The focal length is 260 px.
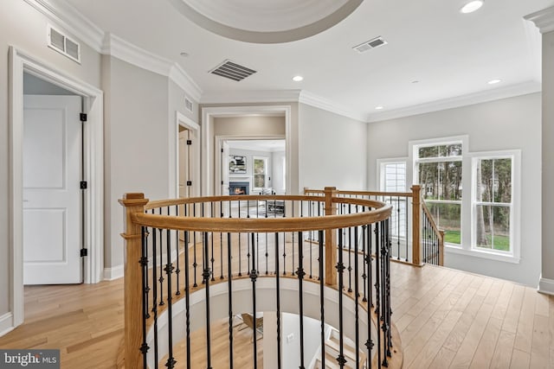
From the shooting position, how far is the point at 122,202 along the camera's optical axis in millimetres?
1408

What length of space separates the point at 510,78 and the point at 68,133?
19.8 feet

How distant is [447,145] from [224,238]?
480cm

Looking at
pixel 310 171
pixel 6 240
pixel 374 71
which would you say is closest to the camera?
pixel 6 240

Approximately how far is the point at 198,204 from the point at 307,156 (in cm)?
218

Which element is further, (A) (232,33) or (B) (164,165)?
(B) (164,165)

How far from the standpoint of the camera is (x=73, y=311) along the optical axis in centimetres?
218

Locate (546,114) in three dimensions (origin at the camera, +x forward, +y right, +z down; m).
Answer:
(2.45, 2.58, -0.67)

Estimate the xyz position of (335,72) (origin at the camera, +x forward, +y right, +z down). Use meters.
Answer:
(3.76, 0.86, -1.65)

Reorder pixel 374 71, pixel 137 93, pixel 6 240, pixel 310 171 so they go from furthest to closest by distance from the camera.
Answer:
pixel 310 171, pixel 374 71, pixel 137 93, pixel 6 240

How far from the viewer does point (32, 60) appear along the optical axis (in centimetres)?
207

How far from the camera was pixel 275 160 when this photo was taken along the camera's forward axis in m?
11.9

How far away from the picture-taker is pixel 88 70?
2.66 meters

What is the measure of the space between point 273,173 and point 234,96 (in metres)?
7.47

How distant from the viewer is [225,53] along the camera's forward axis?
3.15 meters

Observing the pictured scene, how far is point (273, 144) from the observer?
10477 millimetres

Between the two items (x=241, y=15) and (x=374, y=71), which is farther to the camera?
(x=374, y=71)

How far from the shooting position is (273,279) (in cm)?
281

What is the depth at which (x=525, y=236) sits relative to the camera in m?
4.29

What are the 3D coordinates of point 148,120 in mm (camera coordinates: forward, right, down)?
(3182, -1594, -794)

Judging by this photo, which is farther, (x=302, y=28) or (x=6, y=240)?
(x=302, y=28)

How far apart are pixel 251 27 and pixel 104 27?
4.91 feet

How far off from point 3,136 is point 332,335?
5.70 meters
